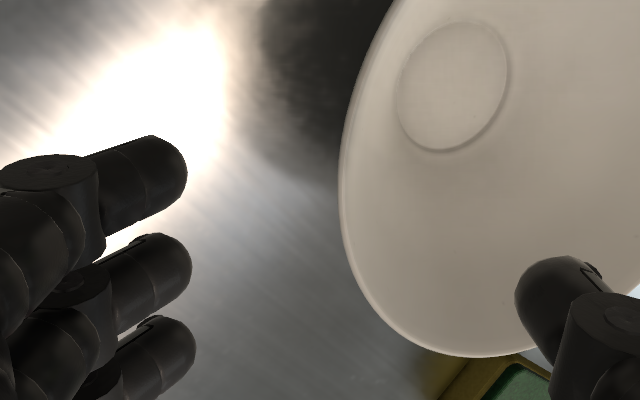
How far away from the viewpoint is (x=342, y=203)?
184 mm

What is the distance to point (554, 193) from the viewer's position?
0.935 ft

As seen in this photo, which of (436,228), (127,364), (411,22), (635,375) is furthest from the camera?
(436,228)

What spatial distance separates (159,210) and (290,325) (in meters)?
0.201

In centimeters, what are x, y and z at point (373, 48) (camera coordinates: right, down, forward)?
(1.5, -4.2, 16.7)

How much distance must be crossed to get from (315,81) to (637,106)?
146 mm

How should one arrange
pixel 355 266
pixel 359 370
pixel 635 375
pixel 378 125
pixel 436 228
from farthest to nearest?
pixel 359 370 > pixel 436 228 > pixel 378 125 > pixel 355 266 > pixel 635 375

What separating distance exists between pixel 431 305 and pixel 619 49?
0.458 ft

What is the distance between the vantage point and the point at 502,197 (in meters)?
0.287

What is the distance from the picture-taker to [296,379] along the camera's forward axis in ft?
1.078

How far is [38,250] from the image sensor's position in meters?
0.087

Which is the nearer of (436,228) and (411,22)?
(411,22)

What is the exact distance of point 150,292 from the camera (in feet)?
0.400

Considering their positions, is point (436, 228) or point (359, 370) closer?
point (436, 228)

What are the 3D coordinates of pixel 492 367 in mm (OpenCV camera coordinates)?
(106, 103, 366)

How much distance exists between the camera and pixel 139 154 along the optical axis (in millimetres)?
114

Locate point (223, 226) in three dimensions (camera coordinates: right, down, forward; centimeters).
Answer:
(-4.4, 1.2, 27.0)

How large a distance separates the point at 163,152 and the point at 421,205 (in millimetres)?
169

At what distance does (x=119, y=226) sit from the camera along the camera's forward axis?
11.1 centimetres

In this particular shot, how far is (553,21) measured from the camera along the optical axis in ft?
0.859

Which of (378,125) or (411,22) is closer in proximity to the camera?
(411,22)

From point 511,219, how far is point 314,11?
0.436 feet

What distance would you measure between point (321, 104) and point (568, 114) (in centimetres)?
11.8
